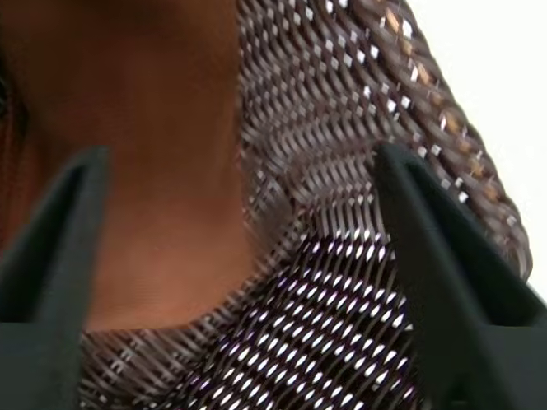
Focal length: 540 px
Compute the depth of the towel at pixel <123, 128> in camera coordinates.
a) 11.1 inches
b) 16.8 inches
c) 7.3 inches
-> c)
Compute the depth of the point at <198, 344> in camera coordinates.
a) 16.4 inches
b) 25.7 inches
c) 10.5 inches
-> c)
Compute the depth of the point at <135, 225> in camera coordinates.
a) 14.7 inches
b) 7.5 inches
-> b)
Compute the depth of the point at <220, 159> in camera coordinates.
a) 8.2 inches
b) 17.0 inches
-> a)
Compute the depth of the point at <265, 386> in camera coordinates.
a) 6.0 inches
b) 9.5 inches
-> b)
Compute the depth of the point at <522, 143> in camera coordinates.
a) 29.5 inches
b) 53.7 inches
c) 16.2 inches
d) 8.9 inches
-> c)
